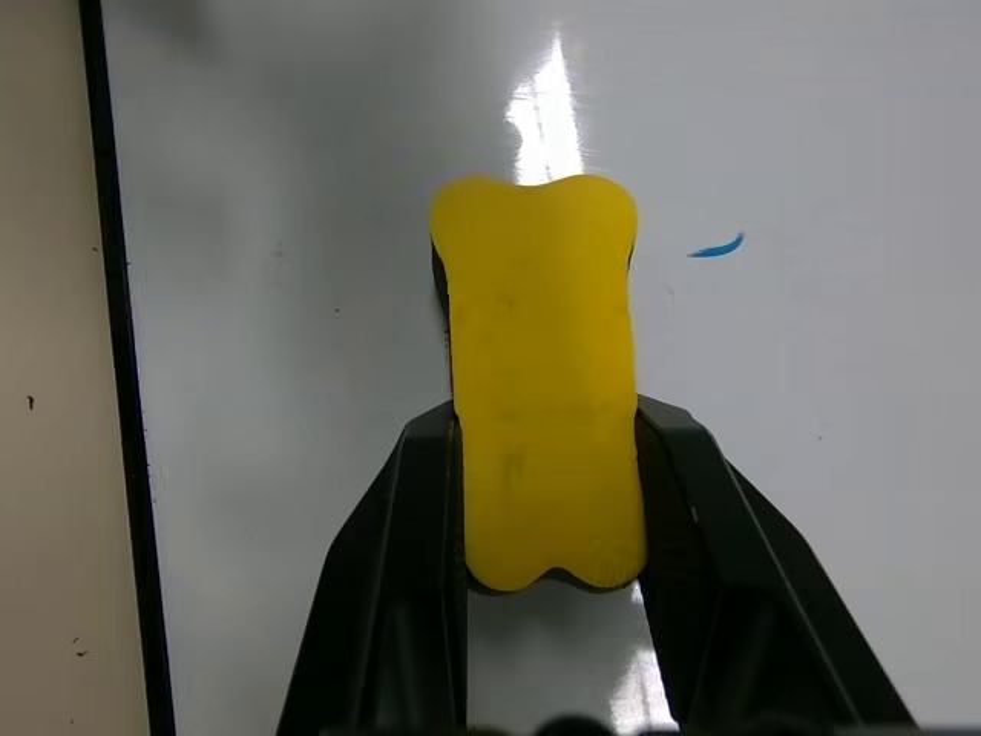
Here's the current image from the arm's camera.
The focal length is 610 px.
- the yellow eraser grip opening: 27 mm
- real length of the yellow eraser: 59 mm
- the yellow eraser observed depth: 90 mm
